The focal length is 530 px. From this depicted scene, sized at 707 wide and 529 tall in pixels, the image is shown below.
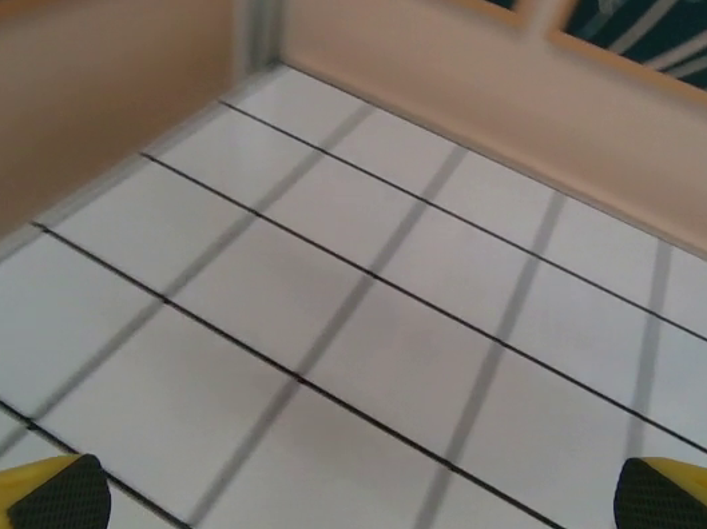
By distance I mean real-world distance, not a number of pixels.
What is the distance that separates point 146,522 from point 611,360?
309mm

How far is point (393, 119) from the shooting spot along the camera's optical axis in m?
0.519

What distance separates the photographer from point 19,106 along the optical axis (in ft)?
1.151

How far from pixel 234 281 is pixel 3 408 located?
147 millimetres

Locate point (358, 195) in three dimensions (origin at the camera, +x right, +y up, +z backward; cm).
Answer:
(0.4, 5.6, -43.4)

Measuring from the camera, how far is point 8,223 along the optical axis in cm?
35.6

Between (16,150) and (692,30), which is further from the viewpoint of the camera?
(692,30)

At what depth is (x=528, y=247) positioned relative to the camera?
42.9cm

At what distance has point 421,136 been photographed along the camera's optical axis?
508 millimetres

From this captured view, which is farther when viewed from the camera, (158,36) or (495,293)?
(158,36)

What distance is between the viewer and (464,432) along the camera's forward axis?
1.009 ft

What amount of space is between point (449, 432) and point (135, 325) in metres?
0.198

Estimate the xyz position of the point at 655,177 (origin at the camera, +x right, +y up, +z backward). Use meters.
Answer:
(0.271, 0.078, -0.474)

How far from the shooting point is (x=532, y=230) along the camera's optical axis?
44.4cm

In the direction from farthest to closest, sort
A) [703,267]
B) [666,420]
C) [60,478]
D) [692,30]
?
[703,267] > [692,30] > [666,420] > [60,478]

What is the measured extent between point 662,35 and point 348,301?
1.051 feet

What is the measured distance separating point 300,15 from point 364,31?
7.3cm

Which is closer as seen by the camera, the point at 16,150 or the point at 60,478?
the point at 60,478

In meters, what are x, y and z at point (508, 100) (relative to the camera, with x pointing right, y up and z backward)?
(0.145, 0.152, -0.499)

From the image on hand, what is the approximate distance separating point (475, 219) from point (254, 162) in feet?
0.616

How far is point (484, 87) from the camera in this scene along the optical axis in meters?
0.501

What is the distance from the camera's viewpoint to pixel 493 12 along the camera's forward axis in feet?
1.513

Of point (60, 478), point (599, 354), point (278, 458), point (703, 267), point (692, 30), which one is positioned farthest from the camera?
point (703, 267)
